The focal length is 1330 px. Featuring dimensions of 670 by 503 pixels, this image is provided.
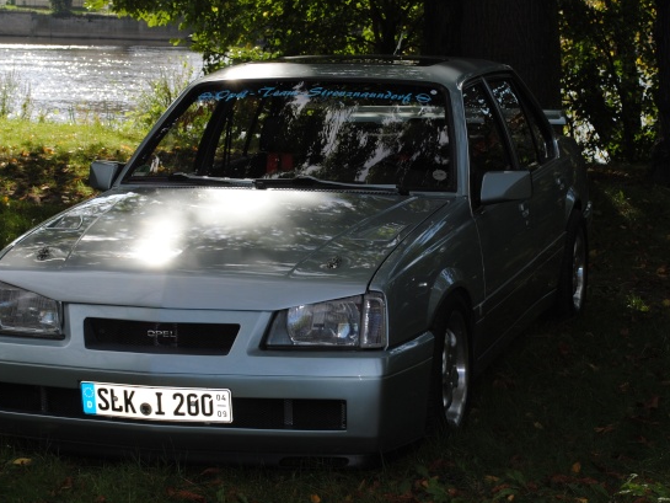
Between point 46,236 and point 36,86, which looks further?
point 36,86

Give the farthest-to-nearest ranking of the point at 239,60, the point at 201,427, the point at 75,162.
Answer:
the point at 239,60 > the point at 75,162 > the point at 201,427

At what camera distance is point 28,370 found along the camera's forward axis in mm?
4692

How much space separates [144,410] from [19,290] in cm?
66

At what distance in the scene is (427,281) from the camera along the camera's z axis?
4.94m

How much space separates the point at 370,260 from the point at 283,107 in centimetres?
155

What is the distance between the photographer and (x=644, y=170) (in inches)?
627

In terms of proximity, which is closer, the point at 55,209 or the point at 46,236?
the point at 46,236

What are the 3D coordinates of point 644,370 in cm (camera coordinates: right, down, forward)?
(155, 60, 664)

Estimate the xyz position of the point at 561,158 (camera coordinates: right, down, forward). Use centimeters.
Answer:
(129, -53, 758)

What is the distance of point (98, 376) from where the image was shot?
4610 mm

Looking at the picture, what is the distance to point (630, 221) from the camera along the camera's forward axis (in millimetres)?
11442

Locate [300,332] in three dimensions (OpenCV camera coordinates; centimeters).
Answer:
(-12, 28, 459)

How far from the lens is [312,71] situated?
6229mm

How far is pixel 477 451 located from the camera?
524 centimetres

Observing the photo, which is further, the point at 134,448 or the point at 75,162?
the point at 75,162

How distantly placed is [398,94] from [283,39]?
39.8 feet

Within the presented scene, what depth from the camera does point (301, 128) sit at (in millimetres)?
5994

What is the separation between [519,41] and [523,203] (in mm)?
5113

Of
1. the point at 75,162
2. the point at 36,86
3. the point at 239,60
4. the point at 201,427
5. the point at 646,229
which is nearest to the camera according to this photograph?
the point at 201,427

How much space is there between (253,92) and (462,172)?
1.15 m

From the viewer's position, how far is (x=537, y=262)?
6.79m

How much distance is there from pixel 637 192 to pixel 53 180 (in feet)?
19.8
